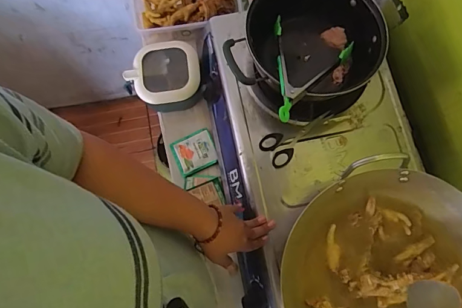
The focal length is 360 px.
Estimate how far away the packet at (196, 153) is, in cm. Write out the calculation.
Opposite edges: (175, 161), (214, 143)
Real size across the line of sight: about 9.2 cm
Apparent size = sqrt((214 - 175)^2 + (161 - 143)^2) = 43 px
Depth = focal length * real size / apparent size = 360 * 9.2 / 43 = 77.0 cm
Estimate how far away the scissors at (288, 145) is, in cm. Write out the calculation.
Opposite edges: (271, 158), (352, 114)
Real size across the line of sight: about 17.2 cm
Apparent size = sqrt((352 - 271)^2 + (158 - 114)^2) = 92 px
Depth = focal length * real size / apparent size = 360 * 17.2 / 92 = 67.3 cm
